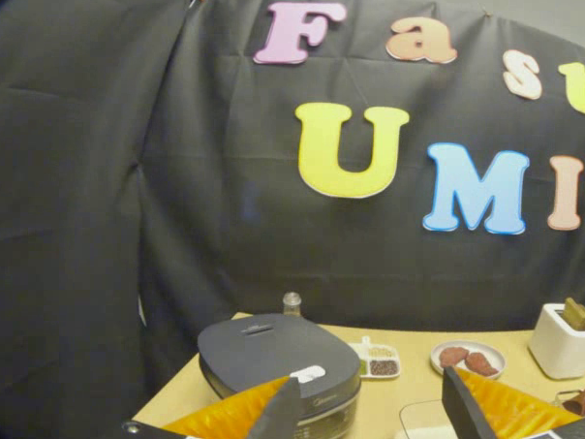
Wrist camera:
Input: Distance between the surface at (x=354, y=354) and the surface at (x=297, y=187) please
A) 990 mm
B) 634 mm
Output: B) 634 mm
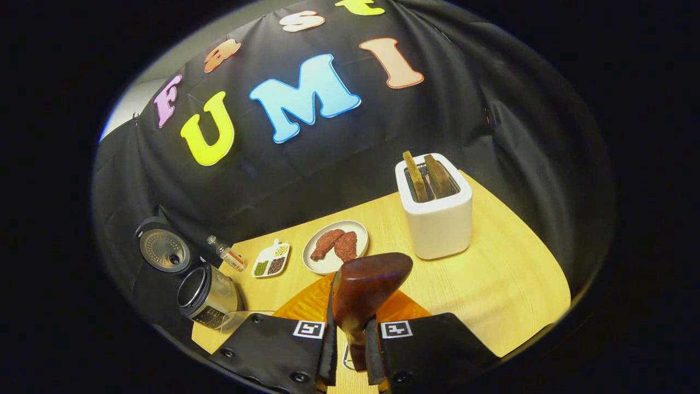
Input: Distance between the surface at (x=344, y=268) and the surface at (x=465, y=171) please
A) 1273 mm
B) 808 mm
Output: B) 808 mm
